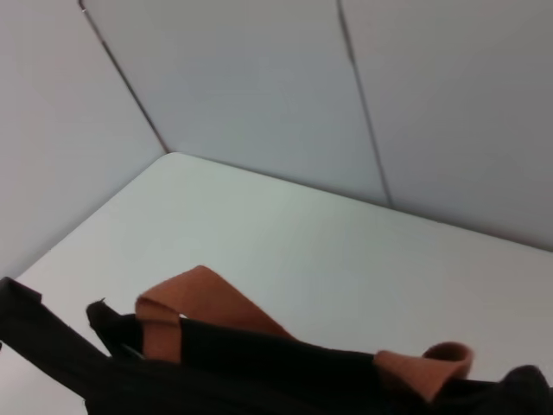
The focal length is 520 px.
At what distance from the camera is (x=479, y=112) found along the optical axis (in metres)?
0.40

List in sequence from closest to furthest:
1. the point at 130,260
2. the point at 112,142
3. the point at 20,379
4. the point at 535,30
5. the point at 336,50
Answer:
the point at 535,30 → the point at 336,50 → the point at 20,379 → the point at 130,260 → the point at 112,142

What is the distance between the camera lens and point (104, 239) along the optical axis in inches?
27.29

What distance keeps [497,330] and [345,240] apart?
0.577 ft

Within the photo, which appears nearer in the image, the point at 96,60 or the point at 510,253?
the point at 510,253

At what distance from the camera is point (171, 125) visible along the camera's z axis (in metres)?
0.76

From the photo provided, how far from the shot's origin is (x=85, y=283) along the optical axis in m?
0.63

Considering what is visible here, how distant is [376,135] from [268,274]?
178 millimetres

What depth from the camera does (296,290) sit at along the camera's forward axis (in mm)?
510

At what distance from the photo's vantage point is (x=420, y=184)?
0.51m

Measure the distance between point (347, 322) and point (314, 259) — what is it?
3.54 inches

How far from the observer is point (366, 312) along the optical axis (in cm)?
46.3

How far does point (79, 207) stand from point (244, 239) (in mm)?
304

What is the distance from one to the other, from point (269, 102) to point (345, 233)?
0.538ft

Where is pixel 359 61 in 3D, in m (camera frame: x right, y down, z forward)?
(0.065, -0.124, 0.443)

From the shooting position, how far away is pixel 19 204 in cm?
70.4

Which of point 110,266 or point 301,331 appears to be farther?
point 110,266

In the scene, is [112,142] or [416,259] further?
[112,142]

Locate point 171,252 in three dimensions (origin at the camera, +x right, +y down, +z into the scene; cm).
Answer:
(-13.2, 5.2, 62.2)

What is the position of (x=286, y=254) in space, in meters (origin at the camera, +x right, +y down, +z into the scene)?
(0.004, 0.049, 0.553)

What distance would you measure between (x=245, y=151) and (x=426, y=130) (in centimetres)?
28.2

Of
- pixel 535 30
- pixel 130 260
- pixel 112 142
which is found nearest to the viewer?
pixel 535 30

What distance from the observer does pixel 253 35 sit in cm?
50.5
